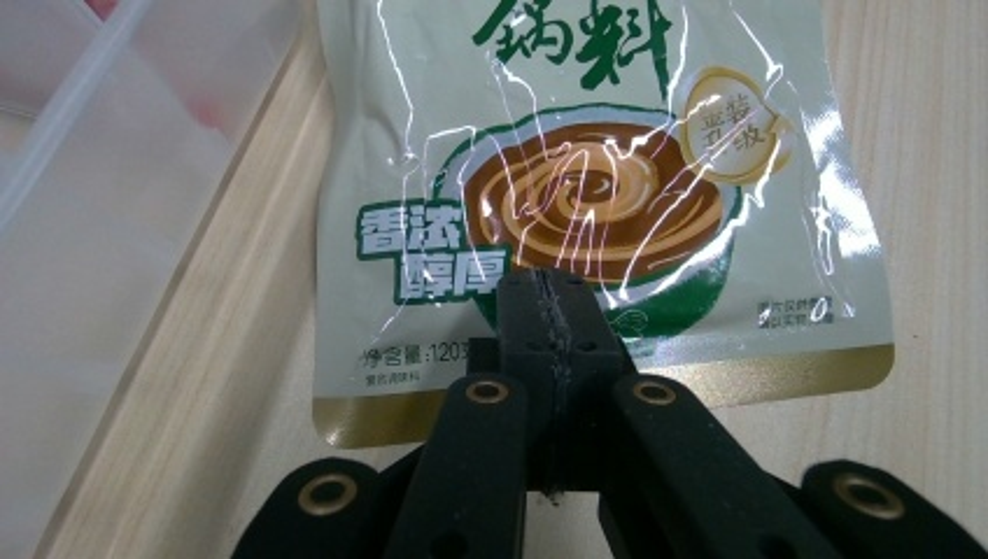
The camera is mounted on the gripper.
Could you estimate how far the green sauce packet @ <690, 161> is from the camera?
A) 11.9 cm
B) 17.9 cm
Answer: A)
